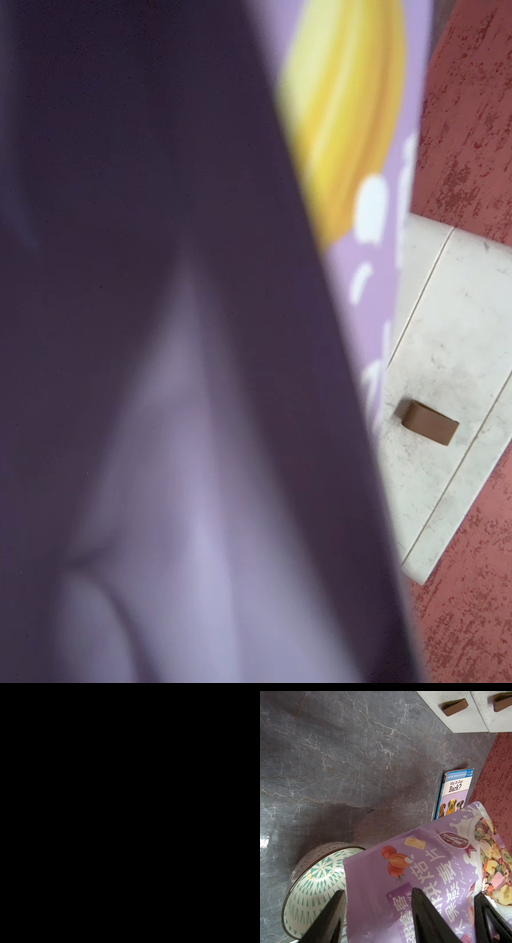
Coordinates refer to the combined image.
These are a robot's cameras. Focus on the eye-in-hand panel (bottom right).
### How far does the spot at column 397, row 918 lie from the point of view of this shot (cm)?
12.0 centimetres

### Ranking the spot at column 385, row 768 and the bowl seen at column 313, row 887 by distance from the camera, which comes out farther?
The spot at column 385, row 768

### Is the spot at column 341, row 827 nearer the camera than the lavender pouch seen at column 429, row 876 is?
No

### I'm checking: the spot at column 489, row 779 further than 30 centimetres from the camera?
Yes

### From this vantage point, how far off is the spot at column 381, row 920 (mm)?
119 millimetres

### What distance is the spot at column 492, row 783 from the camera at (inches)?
24.8 inches

